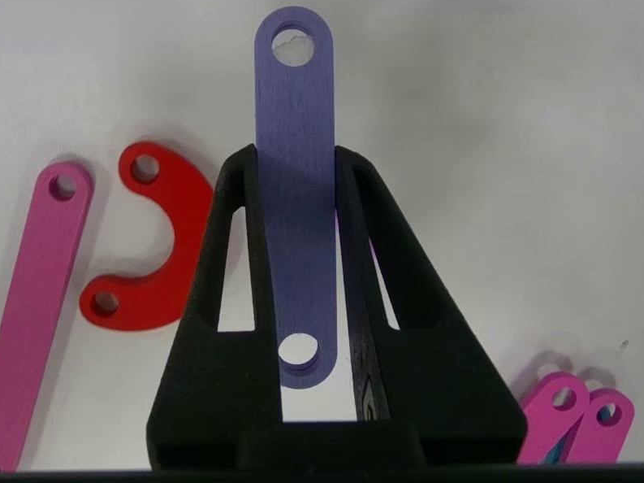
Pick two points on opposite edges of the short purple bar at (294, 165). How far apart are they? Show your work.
Real size ≈ 9.3 cm
Edge pixels: (292, 6), (299, 388)
Size in the image = √((299 − 292)² + (388 − 6)²) = 382 px
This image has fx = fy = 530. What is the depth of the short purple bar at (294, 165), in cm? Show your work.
Distance from the camera = focal length × real size ÷ size in the image = 530 × 9.3 ÷ 382 = 12.9 cm
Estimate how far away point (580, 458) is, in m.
0.199
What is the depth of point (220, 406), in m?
0.070
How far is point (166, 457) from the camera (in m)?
0.067
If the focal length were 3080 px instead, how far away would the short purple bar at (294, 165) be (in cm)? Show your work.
Distance from the camera = focal length × real size ÷ size in the image = 3080 × 9.3 ÷ 382 = 75.0 cm
